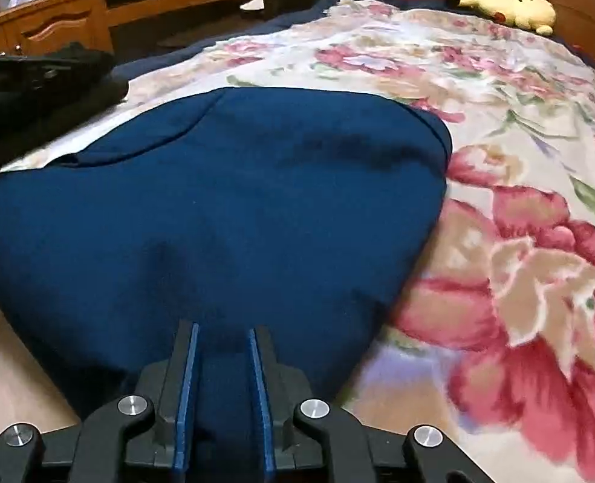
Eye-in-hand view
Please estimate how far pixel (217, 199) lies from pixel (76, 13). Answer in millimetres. I get 1311 millimetres.
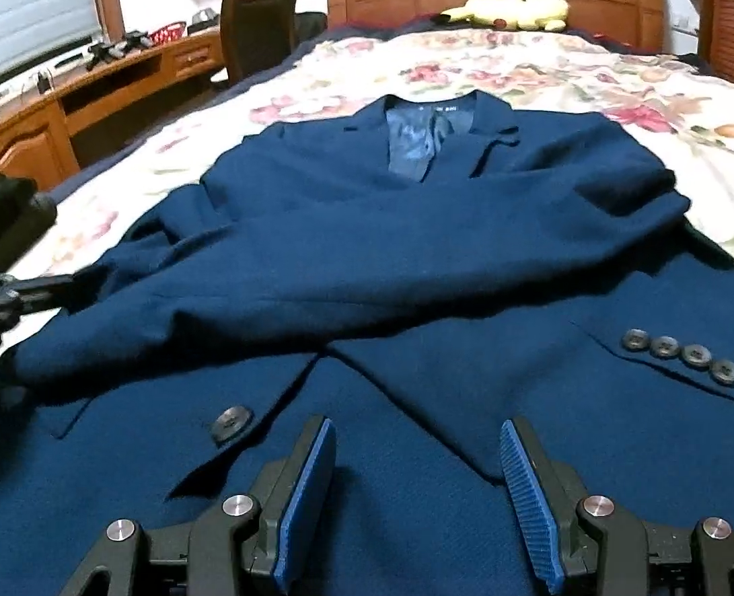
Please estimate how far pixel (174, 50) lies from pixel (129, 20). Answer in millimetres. I get 503 millimetres.
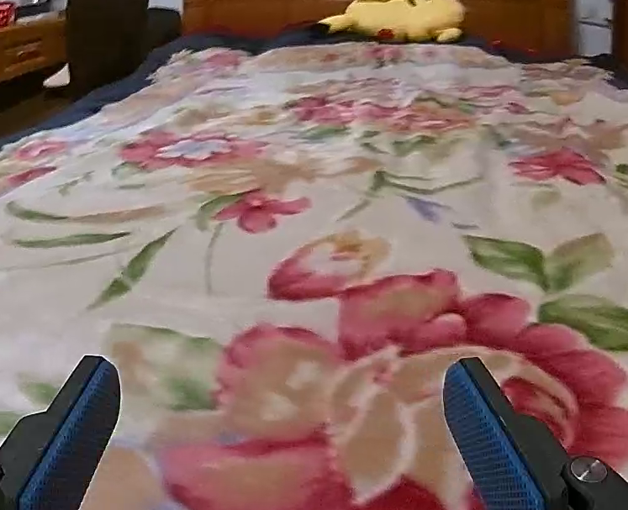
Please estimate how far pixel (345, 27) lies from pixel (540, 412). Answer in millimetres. I get 1476 millimetres.
